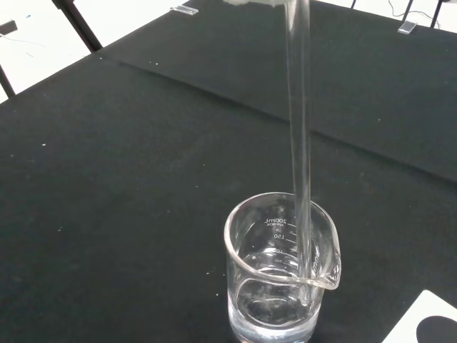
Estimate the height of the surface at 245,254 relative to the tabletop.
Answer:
46mm.
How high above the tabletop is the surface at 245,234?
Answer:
70mm.
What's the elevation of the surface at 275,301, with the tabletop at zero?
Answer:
52mm.
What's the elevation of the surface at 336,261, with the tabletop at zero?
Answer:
93mm.
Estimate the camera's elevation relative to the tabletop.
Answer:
303mm.
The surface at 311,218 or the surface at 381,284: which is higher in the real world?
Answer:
The surface at 311,218.
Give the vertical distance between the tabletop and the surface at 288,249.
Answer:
46mm.
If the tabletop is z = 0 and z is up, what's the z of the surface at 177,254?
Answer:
0mm.
